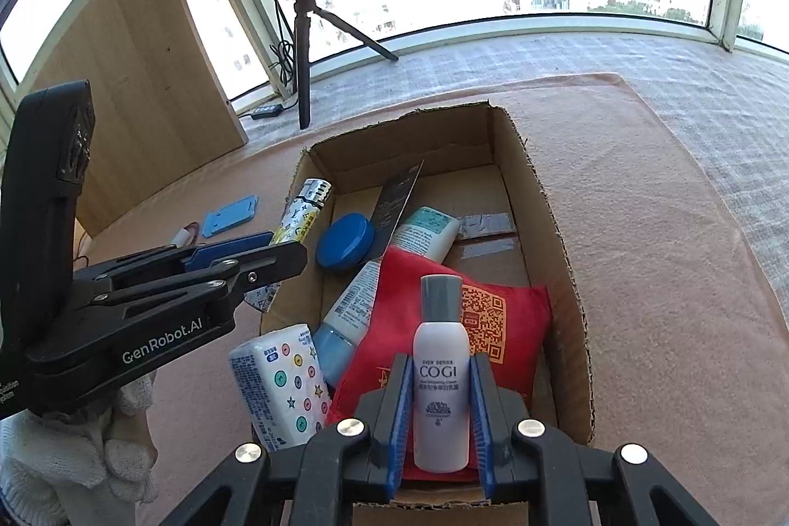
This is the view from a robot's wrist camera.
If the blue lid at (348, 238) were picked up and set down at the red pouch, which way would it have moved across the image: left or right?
Right
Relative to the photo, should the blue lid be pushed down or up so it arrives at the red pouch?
Down
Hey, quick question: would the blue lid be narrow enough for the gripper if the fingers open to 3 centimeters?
No
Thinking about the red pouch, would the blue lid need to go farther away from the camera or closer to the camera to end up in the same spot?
Closer
